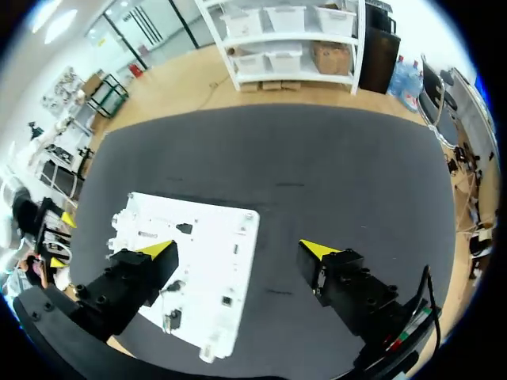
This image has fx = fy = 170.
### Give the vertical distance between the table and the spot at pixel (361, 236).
Its height is 0.0 in.

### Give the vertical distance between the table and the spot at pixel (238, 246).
It's 1.1 in up.

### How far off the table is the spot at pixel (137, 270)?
It's 7.4 in up.

